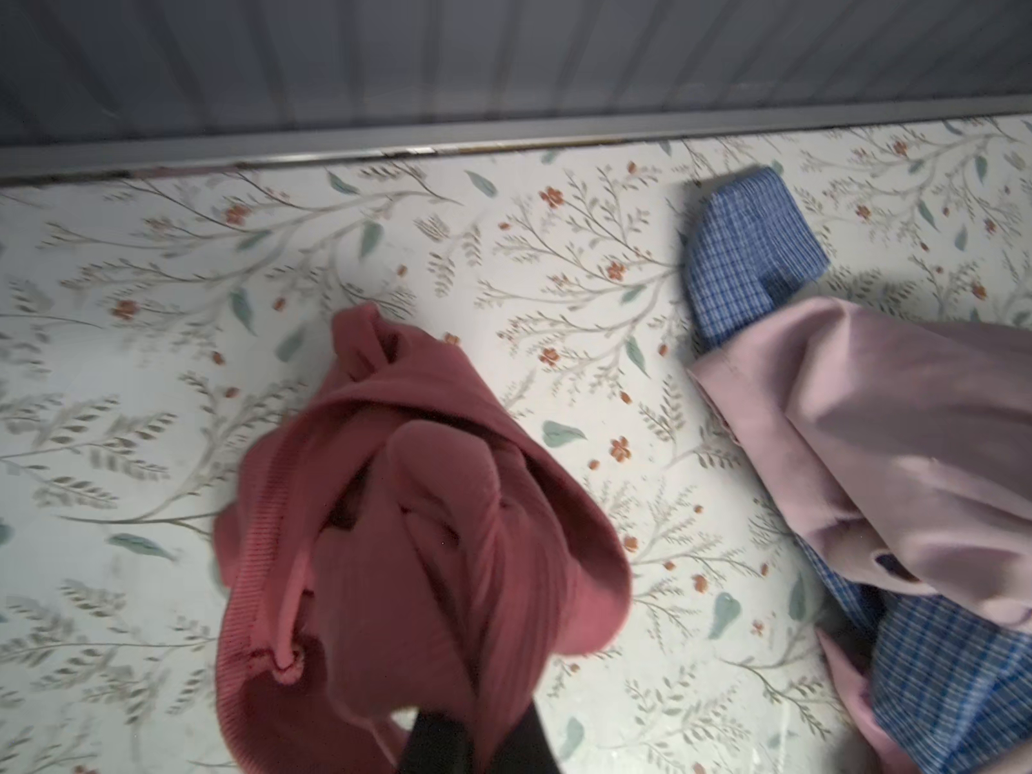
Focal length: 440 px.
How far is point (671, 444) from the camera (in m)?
0.322
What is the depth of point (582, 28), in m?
0.322
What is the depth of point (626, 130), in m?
0.390
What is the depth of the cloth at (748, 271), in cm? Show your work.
Physical span ≈ 9.1 cm
Opposite edges: (709, 201), (771, 311)
Span in pixels = √((771 - 709)² + (311 - 201)²) = 126 px
Depth = focal length · physical span / span in pixels = 440 · 9.1 / 126 = 31.8 cm
